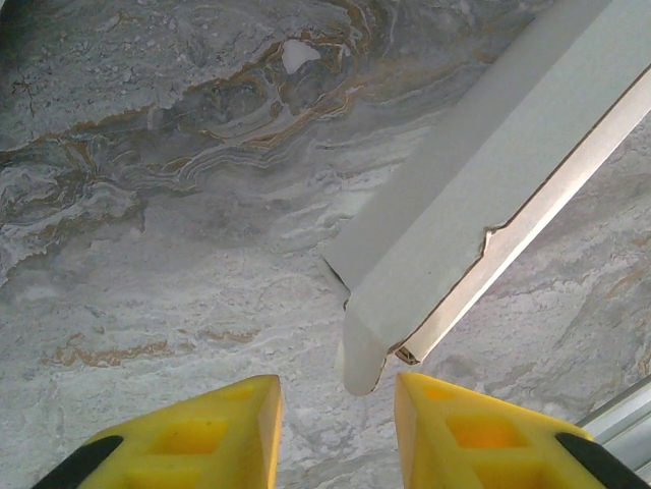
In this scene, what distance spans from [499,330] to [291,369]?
0.438 feet

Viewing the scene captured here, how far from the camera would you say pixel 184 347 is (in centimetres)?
23.5

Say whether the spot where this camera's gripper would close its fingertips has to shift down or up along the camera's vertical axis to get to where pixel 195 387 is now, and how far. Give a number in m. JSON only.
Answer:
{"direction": "down", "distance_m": 0.050}

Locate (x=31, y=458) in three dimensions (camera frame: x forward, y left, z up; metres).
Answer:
(0.232, 0.175, -0.125)

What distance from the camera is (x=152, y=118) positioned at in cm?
22.5

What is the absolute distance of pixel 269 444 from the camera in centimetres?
8.1

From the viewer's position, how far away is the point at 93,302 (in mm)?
229

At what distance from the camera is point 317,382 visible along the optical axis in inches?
9.61

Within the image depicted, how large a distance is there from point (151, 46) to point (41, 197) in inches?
4.14

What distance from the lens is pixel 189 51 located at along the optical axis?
225mm

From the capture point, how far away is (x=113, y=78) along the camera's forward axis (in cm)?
22.2

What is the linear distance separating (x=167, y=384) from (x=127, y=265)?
0.07 meters

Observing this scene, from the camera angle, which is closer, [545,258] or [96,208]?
[96,208]

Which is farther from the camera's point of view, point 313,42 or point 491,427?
point 313,42

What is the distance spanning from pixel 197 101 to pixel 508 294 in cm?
22.1

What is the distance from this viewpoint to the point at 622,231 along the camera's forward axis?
256mm

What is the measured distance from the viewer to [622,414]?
264 millimetres

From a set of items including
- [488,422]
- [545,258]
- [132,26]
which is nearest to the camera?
[488,422]

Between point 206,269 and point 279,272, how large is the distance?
0.138 ft

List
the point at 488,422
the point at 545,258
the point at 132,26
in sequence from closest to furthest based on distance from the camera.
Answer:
the point at 488,422, the point at 132,26, the point at 545,258

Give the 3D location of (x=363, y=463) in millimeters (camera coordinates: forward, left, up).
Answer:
(250, -21, -137)

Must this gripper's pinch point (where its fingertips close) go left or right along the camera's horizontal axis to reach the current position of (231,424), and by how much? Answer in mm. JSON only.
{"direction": "left", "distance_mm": 18}

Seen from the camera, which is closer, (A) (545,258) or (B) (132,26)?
(B) (132,26)

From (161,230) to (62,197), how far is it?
0.188 feet

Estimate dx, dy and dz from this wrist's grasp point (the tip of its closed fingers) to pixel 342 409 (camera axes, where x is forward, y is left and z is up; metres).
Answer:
(0.154, -0.006, -0.066)

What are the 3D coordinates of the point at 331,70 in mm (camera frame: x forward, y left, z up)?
(233, 0, 102)

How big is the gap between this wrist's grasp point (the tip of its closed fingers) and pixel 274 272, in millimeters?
150
